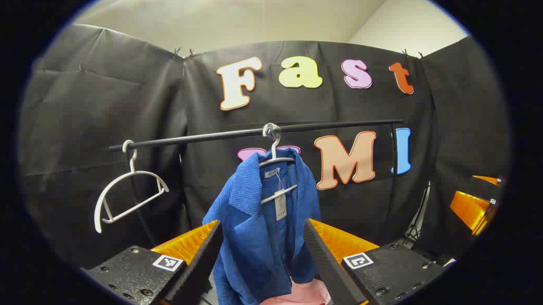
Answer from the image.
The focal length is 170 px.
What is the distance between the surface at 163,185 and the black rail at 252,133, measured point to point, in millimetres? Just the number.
382

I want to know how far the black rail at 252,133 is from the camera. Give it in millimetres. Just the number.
368

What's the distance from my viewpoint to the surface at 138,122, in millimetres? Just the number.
533

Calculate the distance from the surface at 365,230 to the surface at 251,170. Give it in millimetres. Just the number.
880

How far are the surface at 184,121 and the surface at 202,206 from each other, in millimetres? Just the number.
530

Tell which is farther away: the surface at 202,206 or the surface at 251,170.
surface at 202,206

